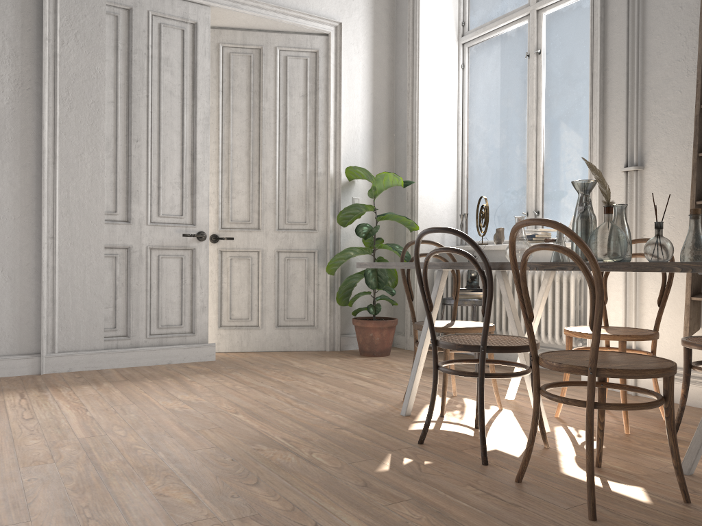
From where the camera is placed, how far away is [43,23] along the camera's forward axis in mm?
4147

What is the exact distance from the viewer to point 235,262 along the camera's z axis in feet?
17.4

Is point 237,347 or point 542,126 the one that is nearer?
point 542,126

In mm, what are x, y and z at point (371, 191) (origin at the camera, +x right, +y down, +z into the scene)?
(179, -657, 5194)

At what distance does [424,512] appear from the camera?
6.16 feet

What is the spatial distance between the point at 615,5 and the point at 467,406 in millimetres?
2633

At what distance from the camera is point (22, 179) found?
4.13m

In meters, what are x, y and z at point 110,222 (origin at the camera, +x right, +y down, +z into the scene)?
(-1.76, -0.33, 4.44)

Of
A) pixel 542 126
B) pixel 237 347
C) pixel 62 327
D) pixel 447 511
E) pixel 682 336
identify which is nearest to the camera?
pixel 447 511

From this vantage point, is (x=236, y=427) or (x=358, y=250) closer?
(x=236, y=427)

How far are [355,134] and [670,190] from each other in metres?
2.83

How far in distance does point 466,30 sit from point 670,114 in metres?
2.65

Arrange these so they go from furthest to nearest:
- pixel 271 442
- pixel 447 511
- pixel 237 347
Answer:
pixel 237 347 > pixel 271 442 > pixel 447 511

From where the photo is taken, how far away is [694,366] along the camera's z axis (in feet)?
8.61

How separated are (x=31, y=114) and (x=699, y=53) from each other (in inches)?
163

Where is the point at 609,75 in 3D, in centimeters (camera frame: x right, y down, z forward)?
(162, -121, 381)

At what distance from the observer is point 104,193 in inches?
174

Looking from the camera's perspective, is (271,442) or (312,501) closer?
(312,501)

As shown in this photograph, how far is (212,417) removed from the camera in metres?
3.03

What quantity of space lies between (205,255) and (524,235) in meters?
2.81

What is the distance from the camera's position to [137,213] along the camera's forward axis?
179 inches

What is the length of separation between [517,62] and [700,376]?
300 cm

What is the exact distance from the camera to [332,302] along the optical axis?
5415mm
